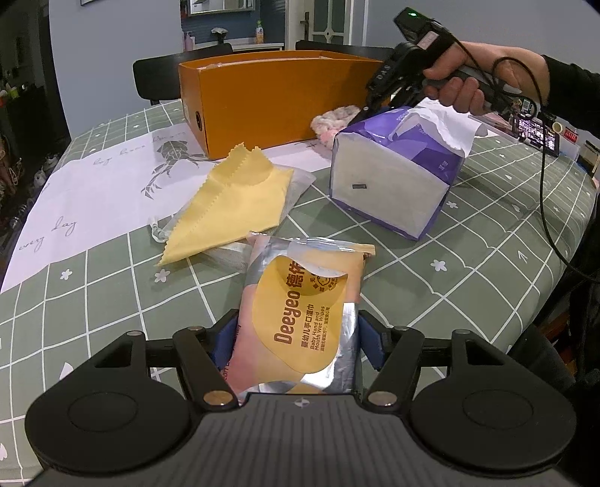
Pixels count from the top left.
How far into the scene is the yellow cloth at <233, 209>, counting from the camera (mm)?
221 millimetres
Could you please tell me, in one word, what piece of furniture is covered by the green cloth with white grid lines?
Table
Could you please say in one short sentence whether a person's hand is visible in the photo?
Yes, a person's hand is visible at the upper right.
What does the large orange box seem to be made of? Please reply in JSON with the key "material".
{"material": "cardboard"}
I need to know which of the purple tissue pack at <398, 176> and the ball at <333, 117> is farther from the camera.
the ball
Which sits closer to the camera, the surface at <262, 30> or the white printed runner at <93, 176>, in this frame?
the white printed runner at <93, 176>
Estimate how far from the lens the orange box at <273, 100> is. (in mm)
304 millimetres
